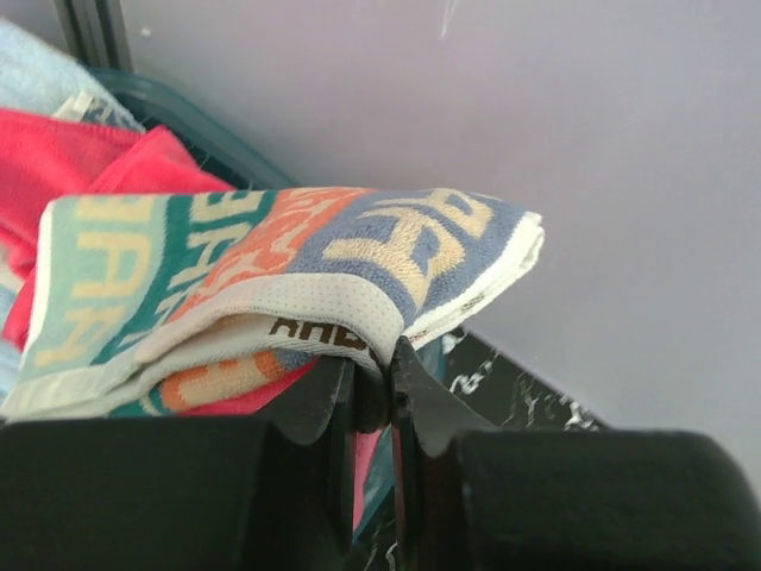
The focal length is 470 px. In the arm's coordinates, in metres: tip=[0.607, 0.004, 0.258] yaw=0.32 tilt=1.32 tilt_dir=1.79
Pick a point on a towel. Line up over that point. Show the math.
Towel: at (159, 286)
Spot straight below the gripper: (376, 350)
Gap right in the image ~ -0.080 m
Gap up in the image ~ 0.053 m
Image right, in the arm's axes = (cos(yaw), sin(yaw)) = (cos(0.32), sin(0.32)) = (0.949, 0.315)
Image up, in the arm's axes = (-sin(yaw), cos(yaw)) = (-0.315, 0.949)
Move = gap right * image right + gap up * image up = -0.080 * (0.949, 0.315) + 0.053 * (-0.315, 0.949) = (-0.093, 0.025) m
Target = tip + move = (0.607, 0.004) + (-0.093, 0.025) = (0.514, 0.029) m
Length of the move = sqrt((-0.093)**2 + 0.025**2) = 0.096 m
Lined up to begin with (within 0.02 m)? 0.096 >= 0.02, so no
